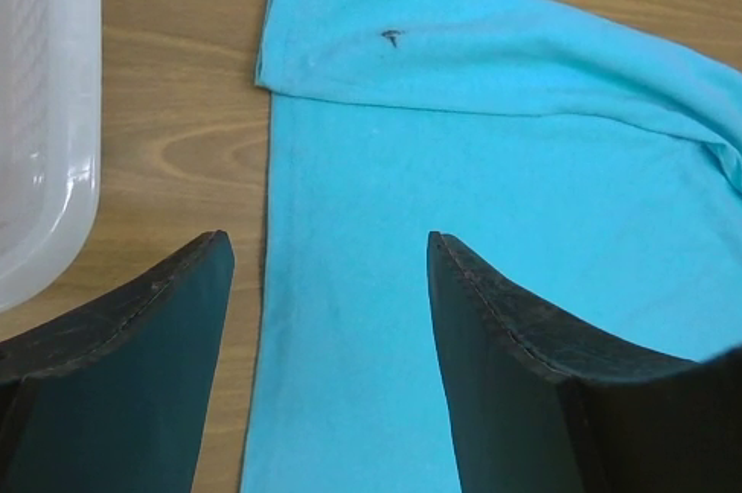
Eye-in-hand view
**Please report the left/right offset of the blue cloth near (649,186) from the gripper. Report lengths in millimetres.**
203 right

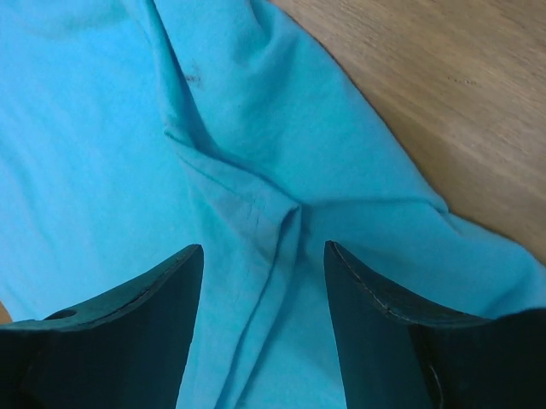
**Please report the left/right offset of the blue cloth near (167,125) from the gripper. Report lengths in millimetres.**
47 left

